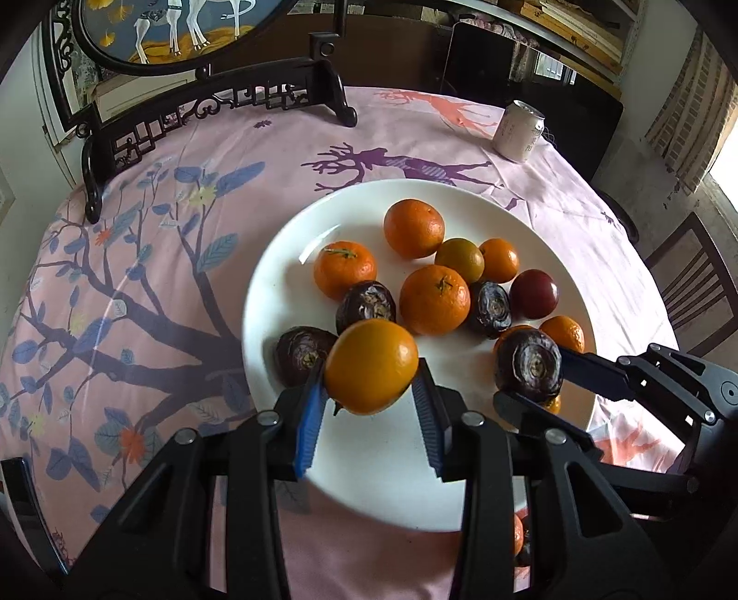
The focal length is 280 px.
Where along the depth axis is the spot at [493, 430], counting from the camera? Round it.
7 centimetres
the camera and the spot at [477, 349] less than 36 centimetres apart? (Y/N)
Y
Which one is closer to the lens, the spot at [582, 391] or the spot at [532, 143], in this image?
the spot at [582, 391]
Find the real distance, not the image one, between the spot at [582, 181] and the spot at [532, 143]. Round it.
14 centimetres
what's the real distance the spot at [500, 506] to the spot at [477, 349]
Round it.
15 centimetres
